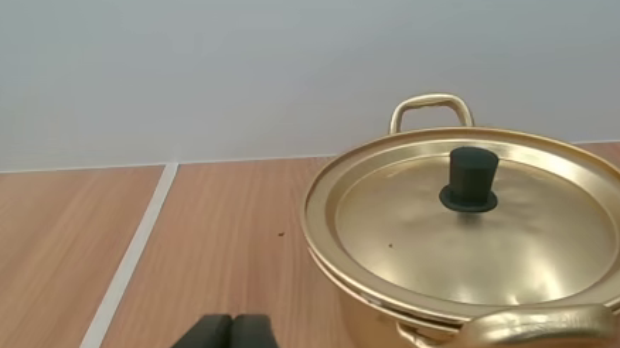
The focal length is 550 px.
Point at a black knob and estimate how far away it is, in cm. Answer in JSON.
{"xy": [469, 177], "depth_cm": 25.5}
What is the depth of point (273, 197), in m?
0.439
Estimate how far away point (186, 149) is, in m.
0.496
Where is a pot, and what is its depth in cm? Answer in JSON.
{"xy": [484, 343], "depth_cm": 18.3}
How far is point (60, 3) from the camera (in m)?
0.428
